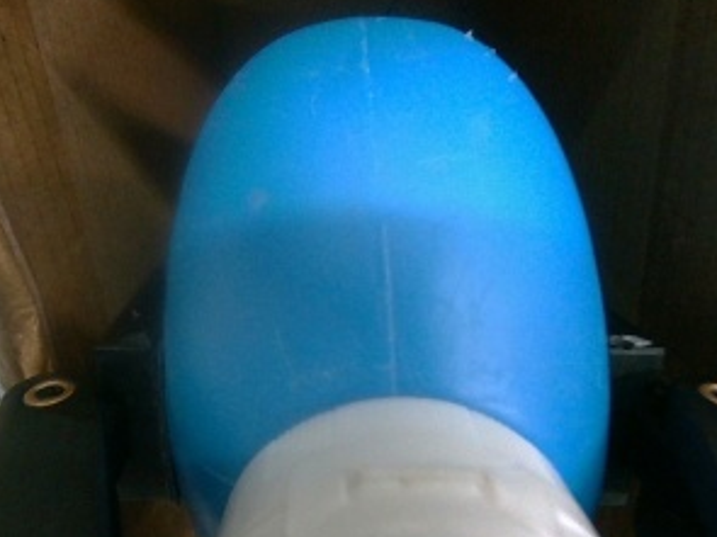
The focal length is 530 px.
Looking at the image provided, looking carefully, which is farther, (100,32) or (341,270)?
(100,32)

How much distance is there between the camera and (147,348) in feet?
0.247

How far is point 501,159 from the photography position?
0.075 m

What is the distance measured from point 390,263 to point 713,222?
0.148 feet

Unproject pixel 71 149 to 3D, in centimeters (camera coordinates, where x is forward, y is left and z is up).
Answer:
(8.3, 4.8, 2.0)

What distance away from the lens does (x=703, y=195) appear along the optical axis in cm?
7.8

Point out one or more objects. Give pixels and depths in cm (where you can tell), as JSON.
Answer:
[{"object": "blue bottle", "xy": [382, 261], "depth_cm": 6.8}, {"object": "white cap", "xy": [411, 487]}]

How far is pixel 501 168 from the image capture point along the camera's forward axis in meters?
0.075

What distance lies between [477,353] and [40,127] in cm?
7.0

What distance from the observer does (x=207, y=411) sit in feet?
0.227

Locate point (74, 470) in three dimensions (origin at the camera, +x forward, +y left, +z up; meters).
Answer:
(0.057, 0.032, -0.023)

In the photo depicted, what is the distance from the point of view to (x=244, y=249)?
71 mm

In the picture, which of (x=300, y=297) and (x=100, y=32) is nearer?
(x=300, y=297)

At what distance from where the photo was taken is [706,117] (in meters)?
0.076

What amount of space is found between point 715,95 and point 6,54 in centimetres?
9.4

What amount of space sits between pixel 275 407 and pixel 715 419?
0.179ft

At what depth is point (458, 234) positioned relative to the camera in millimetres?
71
